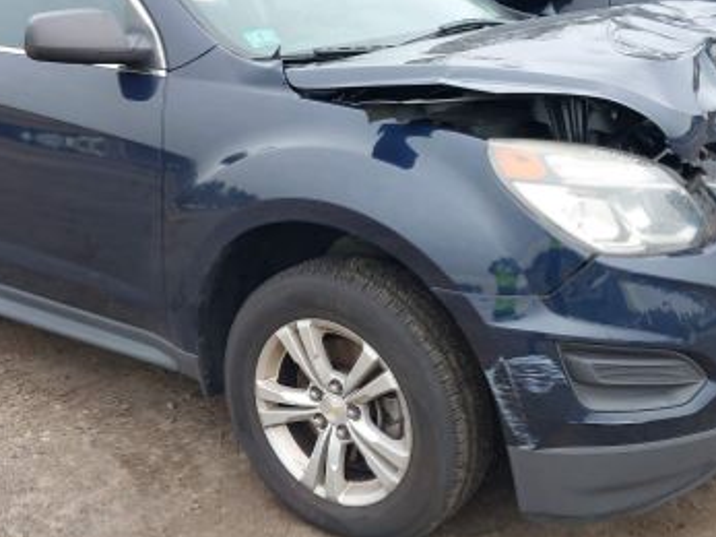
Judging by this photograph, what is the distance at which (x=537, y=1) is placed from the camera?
6701mm

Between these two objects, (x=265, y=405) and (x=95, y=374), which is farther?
(x=95, y=374)

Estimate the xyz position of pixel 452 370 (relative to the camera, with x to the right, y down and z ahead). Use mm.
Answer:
(229, 247, 2558)

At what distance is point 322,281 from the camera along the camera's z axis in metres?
2.69

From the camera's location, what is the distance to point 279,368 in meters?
2.93

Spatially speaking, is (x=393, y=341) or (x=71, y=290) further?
(x=71, y=290)

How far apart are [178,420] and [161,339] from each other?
55 cm

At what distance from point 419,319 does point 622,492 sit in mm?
615

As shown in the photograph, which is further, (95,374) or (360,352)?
(95,374)

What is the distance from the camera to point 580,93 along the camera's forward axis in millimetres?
2410

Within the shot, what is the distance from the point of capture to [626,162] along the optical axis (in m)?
2.48

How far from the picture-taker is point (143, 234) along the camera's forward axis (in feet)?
10.1

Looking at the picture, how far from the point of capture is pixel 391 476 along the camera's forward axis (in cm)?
273

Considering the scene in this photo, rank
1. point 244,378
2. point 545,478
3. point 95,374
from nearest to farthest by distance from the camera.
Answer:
point 545,478, point 244,378, point 95,374

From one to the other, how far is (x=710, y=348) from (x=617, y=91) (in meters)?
0.62

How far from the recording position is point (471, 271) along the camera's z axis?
2.43 metres

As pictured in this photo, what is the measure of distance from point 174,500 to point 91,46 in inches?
53.6

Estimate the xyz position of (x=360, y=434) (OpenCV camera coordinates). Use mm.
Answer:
(3, 437, 2770)

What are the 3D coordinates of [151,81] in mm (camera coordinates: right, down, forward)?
(-606, -548, 3004)

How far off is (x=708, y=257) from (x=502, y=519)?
3.36 feet

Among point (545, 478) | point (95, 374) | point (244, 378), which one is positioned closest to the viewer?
point (545, 478)

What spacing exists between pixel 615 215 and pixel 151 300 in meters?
1.43

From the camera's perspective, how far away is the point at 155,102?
9.80 feet
